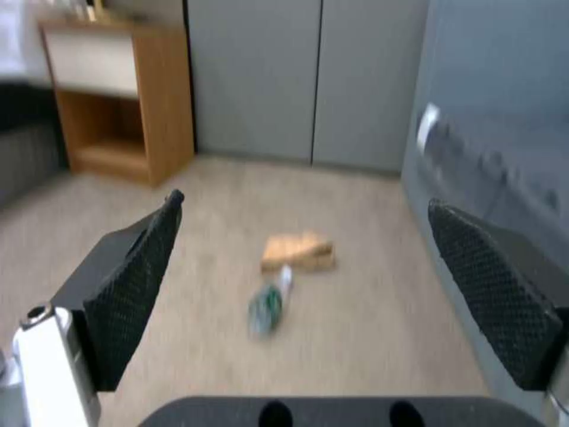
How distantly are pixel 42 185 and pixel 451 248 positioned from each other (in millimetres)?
1328

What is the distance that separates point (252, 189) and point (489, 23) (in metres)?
0.847

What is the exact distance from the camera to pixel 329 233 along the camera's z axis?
865 millimetres

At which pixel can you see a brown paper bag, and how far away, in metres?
(300, 252), 0.730 metres

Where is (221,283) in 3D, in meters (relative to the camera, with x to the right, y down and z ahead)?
(-0.151, 0.121, 0.688)

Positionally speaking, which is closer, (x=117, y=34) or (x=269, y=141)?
(x=117, y=34)

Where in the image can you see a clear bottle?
[268,302]

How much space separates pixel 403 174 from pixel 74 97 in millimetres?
1310

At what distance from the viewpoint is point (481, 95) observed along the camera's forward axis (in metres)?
0.908

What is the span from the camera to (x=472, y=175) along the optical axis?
1.842 feet

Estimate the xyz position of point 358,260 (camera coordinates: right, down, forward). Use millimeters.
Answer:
(195, 91, 772)

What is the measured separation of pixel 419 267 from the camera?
29.75 inches

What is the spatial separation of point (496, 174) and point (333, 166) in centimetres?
80.2

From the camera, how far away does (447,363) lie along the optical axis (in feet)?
1.772

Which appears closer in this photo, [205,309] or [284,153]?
[205,309]

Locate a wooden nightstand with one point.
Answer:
[113, 95]

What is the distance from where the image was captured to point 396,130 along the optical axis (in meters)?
1.173

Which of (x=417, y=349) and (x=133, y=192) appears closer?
(x=417, y=349)

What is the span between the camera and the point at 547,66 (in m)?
0.850

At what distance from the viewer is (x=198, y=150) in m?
1.354
